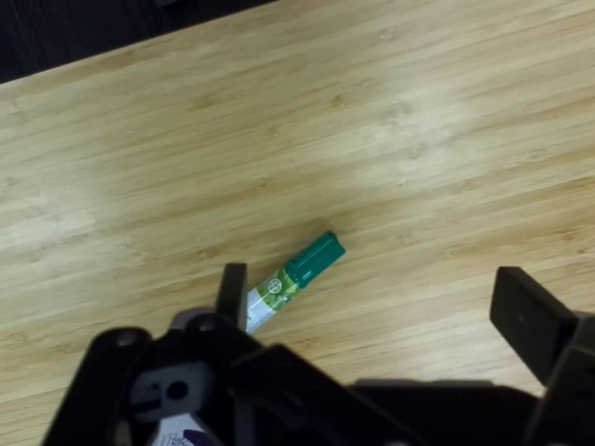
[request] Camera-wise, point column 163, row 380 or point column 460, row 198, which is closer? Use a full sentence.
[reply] In the depth comparison of point column 163, row 380 and point column 460, row 198, the closer one is point column 163, row 380.
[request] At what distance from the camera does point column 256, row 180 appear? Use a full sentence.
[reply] Seen from the camera, point column 256, row 180 lies at a depth of 27.1 cm.
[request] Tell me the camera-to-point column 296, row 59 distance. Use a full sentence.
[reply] The camera sees point column 296, row 59 at a depth of 25.4 cm.
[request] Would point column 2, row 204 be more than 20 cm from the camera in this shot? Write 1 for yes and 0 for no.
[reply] 1
